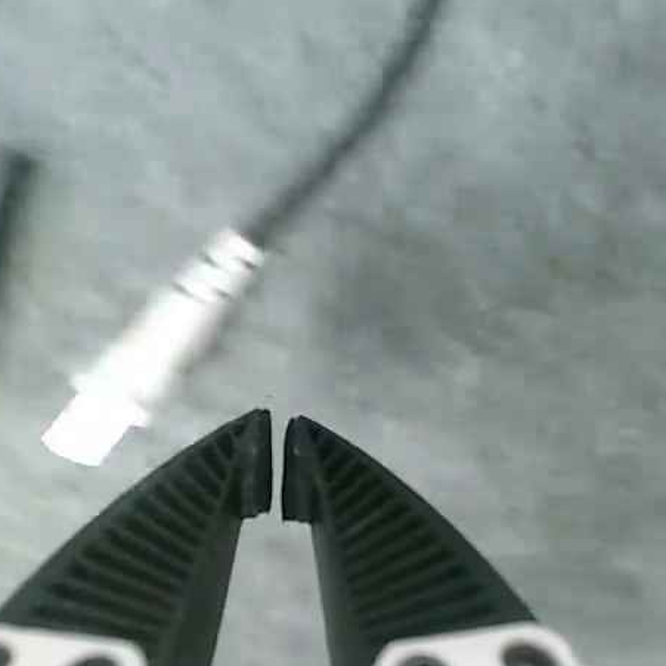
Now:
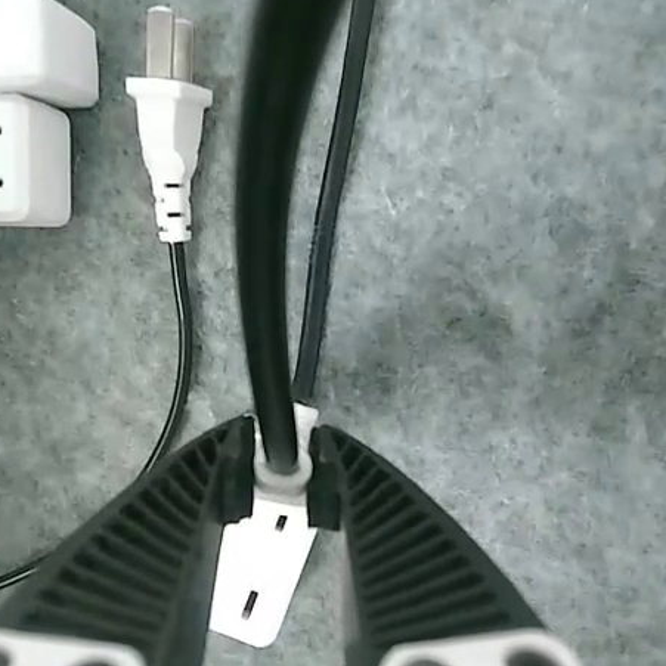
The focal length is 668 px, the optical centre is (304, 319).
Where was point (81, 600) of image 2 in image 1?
on the gripper
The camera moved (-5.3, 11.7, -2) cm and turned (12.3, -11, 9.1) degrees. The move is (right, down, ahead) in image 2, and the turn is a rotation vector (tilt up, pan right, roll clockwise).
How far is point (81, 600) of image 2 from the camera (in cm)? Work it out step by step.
Match in image 1: it moves with the camera, so can't triangulate
Depth: about 8.3 cm
